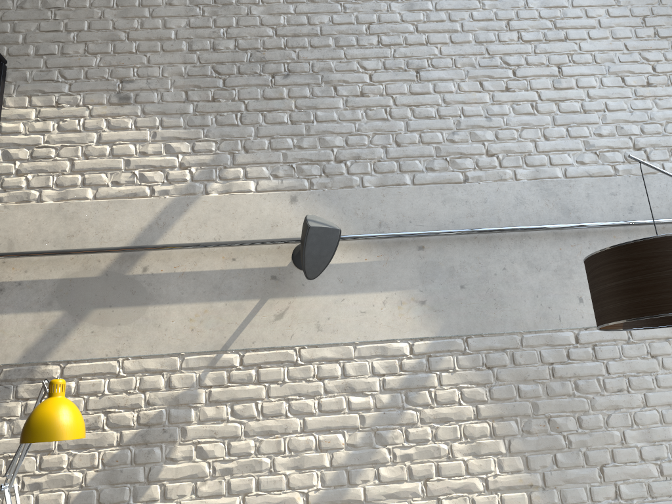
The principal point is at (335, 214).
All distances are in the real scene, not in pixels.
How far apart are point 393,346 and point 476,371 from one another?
411mm

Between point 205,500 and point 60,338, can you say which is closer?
point 205,500

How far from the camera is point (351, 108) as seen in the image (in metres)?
3.16

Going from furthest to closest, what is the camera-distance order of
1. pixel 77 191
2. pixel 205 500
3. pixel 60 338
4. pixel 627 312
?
pixel 77 191 → pixel 60 338 → pixel 205 500 → pixel 627 312

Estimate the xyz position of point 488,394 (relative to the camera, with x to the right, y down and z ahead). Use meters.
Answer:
(0.72, 0.85, 2.73)

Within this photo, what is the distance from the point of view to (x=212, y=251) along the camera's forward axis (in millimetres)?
2869

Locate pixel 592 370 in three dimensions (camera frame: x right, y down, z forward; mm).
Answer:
(1232, 749, 2784)

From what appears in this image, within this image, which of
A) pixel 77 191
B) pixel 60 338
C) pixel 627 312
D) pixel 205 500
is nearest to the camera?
pixel 627 312

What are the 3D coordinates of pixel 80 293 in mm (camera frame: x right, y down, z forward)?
(-1221, 376, 2773)

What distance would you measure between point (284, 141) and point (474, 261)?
1160mm

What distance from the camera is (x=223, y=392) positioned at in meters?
2.67

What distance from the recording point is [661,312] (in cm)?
194

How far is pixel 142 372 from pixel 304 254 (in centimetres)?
93

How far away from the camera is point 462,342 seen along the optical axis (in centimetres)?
280

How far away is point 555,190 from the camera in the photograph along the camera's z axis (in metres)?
3.06

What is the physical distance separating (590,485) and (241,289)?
1836 mm

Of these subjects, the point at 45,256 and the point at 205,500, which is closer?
the point at 205,500

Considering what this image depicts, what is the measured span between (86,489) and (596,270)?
2.31m

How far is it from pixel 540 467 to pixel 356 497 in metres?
0.85

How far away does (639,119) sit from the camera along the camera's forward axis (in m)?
3.22

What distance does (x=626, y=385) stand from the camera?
2.77 meters

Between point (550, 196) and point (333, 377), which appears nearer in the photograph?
point (333, 377)

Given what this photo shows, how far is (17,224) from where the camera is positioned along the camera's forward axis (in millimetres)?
2861
